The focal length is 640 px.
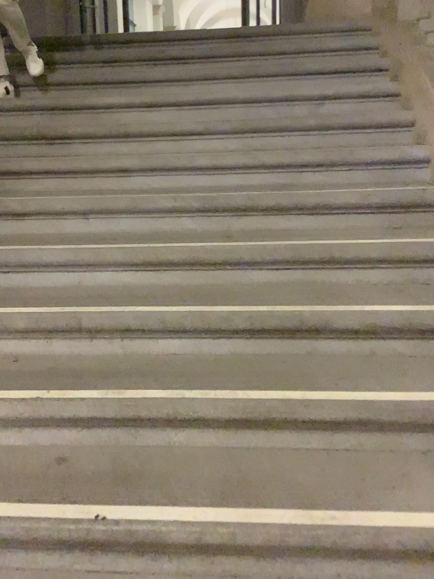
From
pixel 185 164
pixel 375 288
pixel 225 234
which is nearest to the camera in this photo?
pixel 375 288

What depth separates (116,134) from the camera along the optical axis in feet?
10.5

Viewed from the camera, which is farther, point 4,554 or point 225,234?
point 225,234

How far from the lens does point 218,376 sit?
1917 millimetres

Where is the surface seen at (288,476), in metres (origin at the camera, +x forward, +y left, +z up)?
(1.64, -0.18, -0.46)

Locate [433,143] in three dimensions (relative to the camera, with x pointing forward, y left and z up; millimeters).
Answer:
(2719, -916, 618)

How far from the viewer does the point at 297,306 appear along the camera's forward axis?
2.10 m

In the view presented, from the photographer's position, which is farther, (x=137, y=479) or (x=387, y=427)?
(x=387, y=427)

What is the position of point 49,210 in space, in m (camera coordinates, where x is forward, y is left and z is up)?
(2.67, 0.70, 0.33)

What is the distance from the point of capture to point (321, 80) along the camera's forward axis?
3630mm

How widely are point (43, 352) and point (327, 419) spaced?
0.91 metres

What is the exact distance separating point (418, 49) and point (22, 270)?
7.62 feet

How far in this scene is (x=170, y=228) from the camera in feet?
8.17

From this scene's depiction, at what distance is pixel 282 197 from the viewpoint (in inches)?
104

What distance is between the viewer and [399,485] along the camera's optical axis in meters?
1.61

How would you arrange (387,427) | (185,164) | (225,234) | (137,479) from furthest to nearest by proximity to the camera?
(185,164) → (225,234) → (387,427) → (137,479)

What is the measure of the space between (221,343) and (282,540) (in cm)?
70

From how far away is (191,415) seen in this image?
5.85ft

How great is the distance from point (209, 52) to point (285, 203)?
1.83 meters

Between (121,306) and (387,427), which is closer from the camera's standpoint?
(387,427)

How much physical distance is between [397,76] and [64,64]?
2.00m

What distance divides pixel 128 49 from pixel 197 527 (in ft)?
11.1

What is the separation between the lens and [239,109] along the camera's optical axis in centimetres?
340
